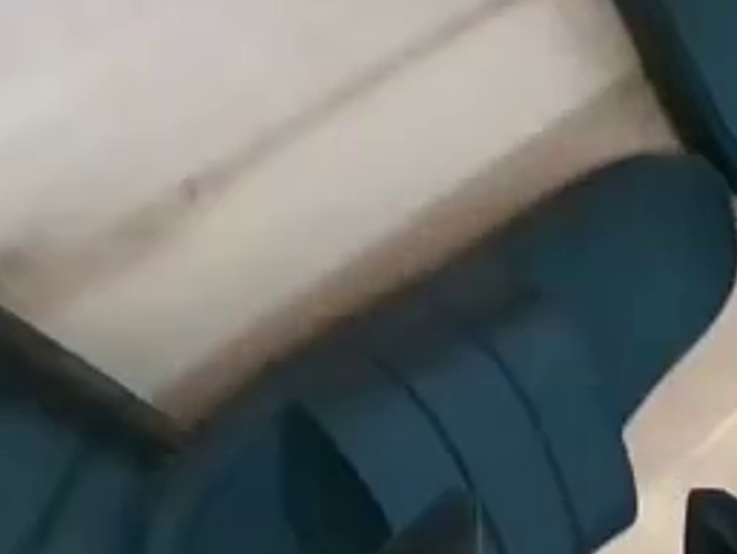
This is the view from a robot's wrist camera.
Question: Give me the depth of pixel (x=265, y=55). Reply in plain English.
Answer: Roughly 29.0 cm.

Question: Verify: pixel (x=569, y=512) has smaller depth from the camera than pixel (x=612, y=1). (yes/no)
Answer: Yes.

Question: How far back is pixel (x=655, y=256) relative to pixel (x=170, y=498), as seen by the camera? Reply in plain English.
Answer: I'd say 6.2 cm.

